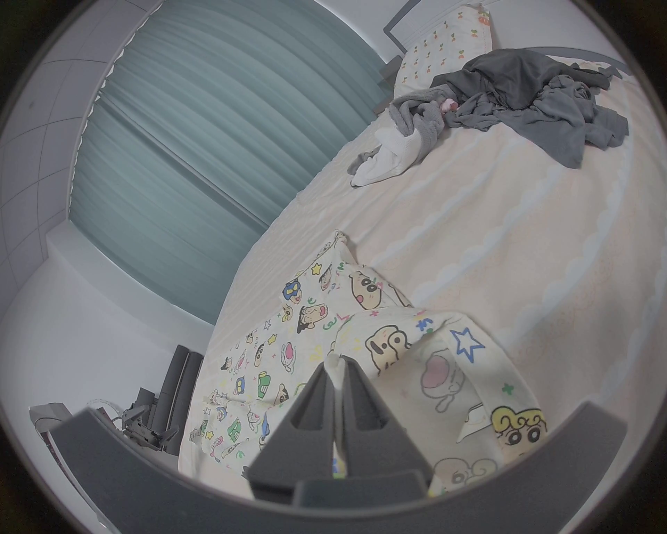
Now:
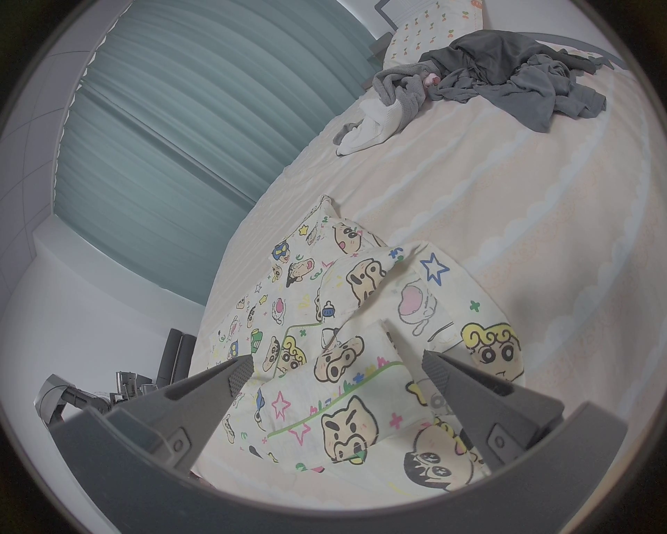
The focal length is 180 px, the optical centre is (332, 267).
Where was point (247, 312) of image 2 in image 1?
[255, 349]
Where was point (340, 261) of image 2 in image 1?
[358, 318]
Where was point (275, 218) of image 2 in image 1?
[287, 248]
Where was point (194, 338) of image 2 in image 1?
[200, 358]
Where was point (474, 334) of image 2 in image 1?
[505, 418]
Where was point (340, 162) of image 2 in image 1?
[355, 194]
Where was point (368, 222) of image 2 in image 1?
[388, 270]
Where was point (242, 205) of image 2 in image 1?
[254, 227]
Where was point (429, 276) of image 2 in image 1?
[460, 350]
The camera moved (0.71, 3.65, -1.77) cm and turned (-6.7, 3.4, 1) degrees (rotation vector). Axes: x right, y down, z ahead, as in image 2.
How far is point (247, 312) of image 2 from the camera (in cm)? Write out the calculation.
Same point in image 1: (255, 349)
Lens distortion: too large to triangulate
Depth by eye ≈ 37.2 cm
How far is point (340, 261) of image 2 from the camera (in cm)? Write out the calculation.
Same point in image 1: (358, 318)
Lens distortion: small
With the camera's turn undone = (358, 318) rotated by (6.7, -3.4, -1) degrees = (347, 295)
Shift in y = 295 - 261 = 34 px
Pixels from centre = 295 - 267 = 28 px
Depth = (focal length * move down - pixels from centre * move ahead) / shift = (180 * 3.65 - 28 * (-1.77)) / 34 = (657 - (-49.56)) / 34 = 706.56 / 34 = 20.8 cm
